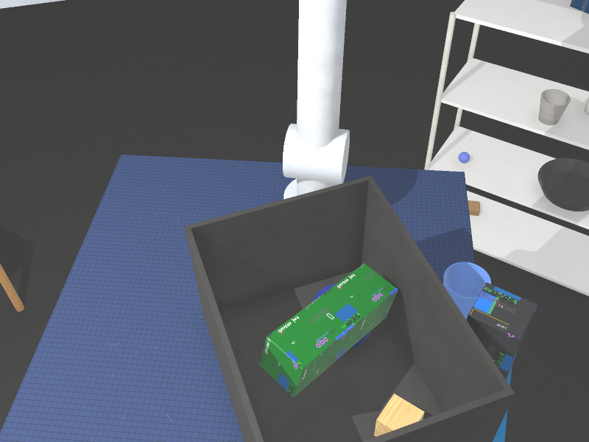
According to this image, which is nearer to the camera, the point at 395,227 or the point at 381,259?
the point at 395,227

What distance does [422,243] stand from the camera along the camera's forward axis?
1202 mm

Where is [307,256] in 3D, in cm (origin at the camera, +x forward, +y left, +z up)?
(108.1, -2.2, -6.0)

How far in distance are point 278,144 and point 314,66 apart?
1.834 m

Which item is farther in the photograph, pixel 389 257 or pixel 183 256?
pixel 183 256

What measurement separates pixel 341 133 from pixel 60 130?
7.186 ft

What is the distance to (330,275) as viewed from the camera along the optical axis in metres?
1.142

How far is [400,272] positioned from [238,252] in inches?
9.94

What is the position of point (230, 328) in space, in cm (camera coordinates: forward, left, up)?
(107.8, 10.7, -18.0)

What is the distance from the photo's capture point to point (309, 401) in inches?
38.68

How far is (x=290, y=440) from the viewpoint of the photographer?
94.1 cm

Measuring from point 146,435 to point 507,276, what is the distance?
169.6cm

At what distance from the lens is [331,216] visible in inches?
40.61

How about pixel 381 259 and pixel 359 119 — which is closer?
pixel 381 259

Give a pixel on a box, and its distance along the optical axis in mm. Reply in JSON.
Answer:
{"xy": [327, 328], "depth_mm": 904}

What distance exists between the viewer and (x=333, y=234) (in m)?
1.064

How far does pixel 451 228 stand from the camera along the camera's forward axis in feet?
4.020

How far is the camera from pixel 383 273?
105.3 centimetres
